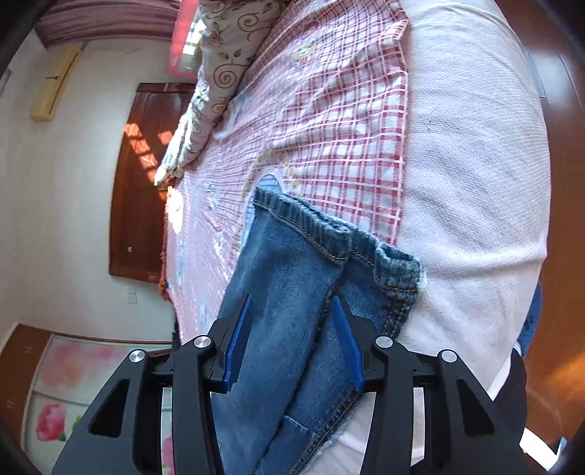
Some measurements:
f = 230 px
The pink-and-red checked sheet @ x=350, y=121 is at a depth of 13.8 cm.
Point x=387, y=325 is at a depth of 10.9 cm.
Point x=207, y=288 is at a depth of 46.8 cm.
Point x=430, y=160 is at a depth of 9.6 cm.
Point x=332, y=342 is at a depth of 13.9 cm.
